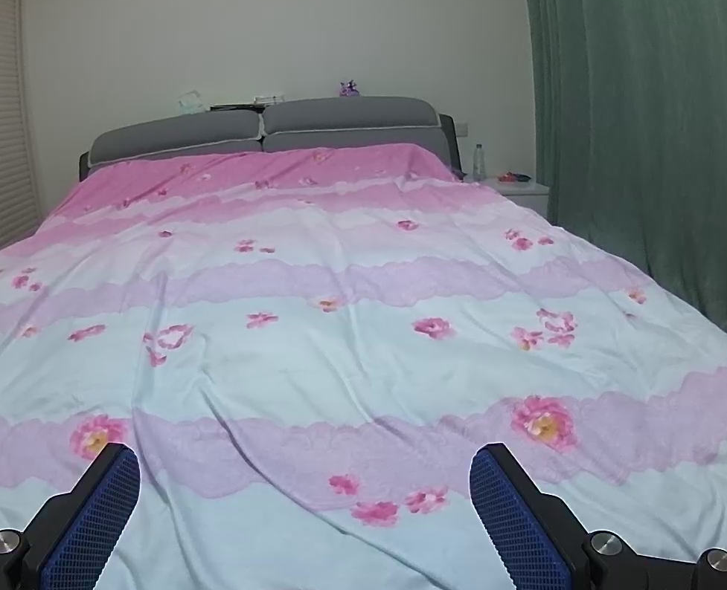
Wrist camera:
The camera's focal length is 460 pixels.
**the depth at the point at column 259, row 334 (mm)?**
607 mm.

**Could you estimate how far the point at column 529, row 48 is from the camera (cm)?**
229.2 cm.

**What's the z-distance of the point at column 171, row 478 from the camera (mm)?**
398 mm.

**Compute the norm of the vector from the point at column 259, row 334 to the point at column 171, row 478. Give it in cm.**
24.9 cm.

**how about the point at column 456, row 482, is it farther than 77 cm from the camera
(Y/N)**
N.

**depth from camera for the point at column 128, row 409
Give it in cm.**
49.6 cm.

